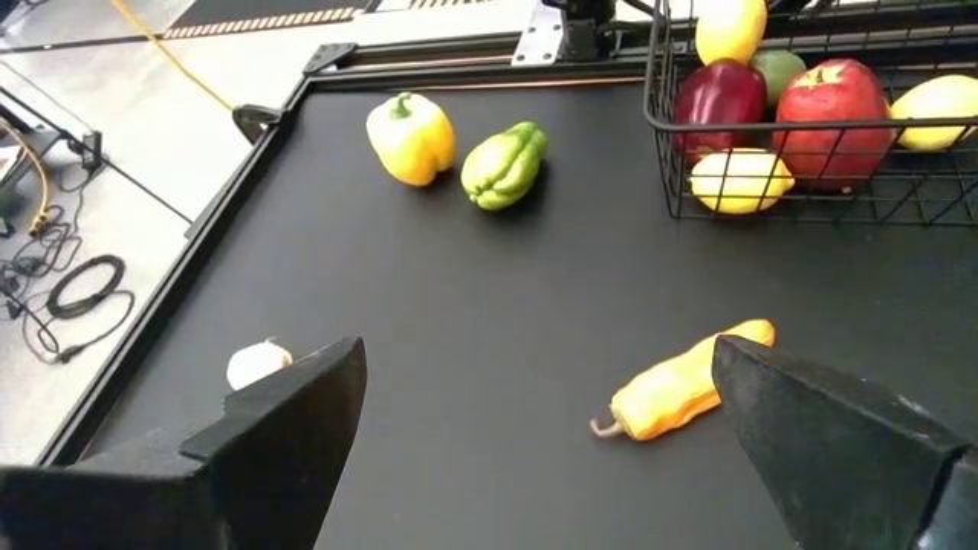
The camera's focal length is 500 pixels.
Q: Operator check: the white garlic left or right of TCP?
A: left
Q: distance camera the white garlic
Measure in millimetres. No need to be exact.
A: 394
